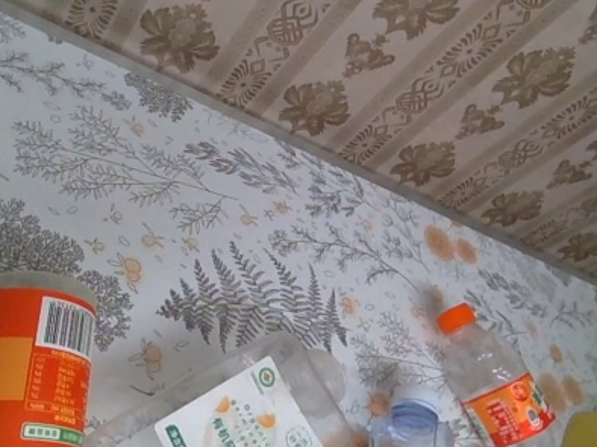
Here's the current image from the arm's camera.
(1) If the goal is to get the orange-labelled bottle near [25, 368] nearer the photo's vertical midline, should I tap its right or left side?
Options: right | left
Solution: left
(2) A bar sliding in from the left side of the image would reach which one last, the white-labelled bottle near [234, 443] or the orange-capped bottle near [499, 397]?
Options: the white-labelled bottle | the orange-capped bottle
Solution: the orange-capped bottle
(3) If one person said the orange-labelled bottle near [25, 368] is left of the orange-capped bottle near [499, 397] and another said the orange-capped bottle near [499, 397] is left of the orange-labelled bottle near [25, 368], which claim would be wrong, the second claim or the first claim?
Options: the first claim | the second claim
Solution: the second claim
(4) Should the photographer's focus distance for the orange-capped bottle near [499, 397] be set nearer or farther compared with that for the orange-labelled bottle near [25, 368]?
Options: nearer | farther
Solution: farther
